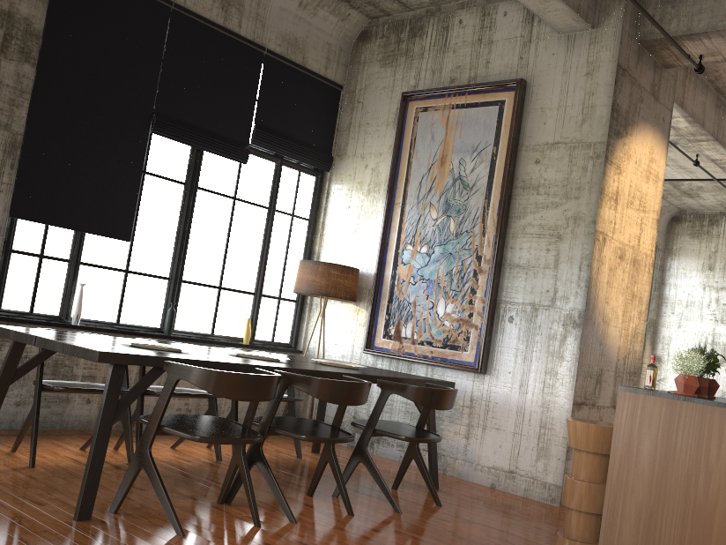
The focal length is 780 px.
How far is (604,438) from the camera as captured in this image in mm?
5123

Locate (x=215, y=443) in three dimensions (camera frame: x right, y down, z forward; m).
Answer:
(-0.90, 1.04, 4.78)

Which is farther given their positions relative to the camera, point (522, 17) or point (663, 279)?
point (663, 279)

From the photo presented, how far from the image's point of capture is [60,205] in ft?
24.3

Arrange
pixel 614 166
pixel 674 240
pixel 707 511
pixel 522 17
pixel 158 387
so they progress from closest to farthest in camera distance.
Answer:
pixel 707 511, pixel 158 387, pixel 614 166, pixel 522 17, pixel 674 240

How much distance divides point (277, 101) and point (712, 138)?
5.95 m

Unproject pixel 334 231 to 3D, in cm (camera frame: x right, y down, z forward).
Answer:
(-36, -51, 979)

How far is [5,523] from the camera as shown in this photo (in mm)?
4403

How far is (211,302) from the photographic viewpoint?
29.0 feet

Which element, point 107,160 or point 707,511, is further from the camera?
point 107,160

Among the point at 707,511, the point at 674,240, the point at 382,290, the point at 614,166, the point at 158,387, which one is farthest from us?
the point at 674,240

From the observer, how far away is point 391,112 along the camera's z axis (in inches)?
373

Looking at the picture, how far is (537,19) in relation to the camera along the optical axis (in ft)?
27.1

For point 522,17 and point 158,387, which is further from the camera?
point 522,17

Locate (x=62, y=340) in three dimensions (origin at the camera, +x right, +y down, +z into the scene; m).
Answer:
(-1.94, 0.44, 5.10)

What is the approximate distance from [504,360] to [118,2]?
5.20 m

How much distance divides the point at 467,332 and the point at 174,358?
3861mm

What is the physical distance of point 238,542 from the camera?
465cm

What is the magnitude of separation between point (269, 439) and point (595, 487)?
450 centimetres

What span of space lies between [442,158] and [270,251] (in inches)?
93.2

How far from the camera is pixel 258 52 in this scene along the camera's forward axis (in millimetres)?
9023

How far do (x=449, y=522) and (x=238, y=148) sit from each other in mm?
4840

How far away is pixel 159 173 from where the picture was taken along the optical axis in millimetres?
8270
